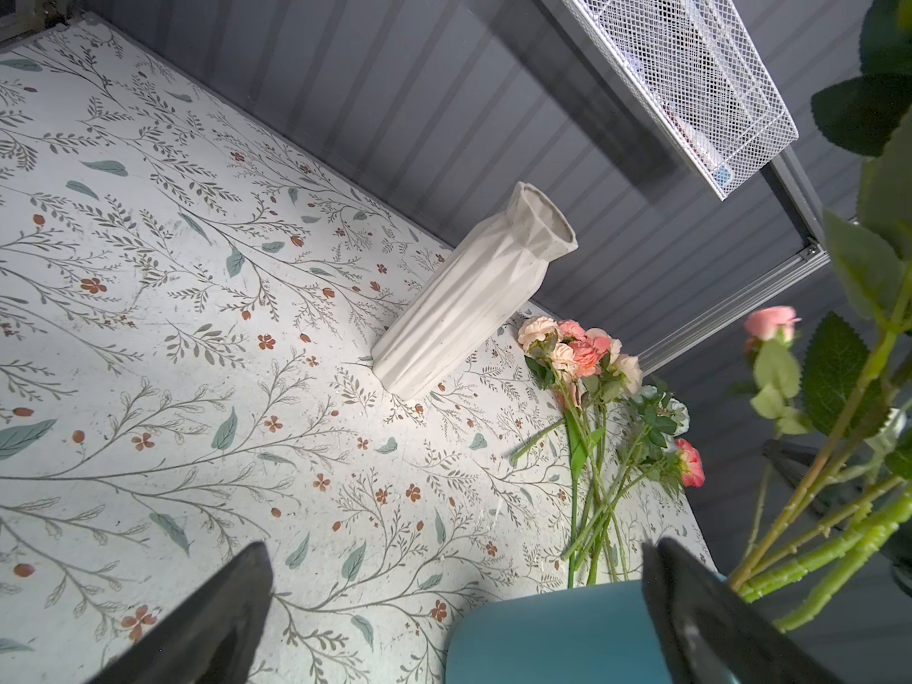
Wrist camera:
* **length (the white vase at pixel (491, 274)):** 24.3 cm.
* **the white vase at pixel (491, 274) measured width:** 7.4 cm.
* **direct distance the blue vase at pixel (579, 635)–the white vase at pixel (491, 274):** 24.5 cm.
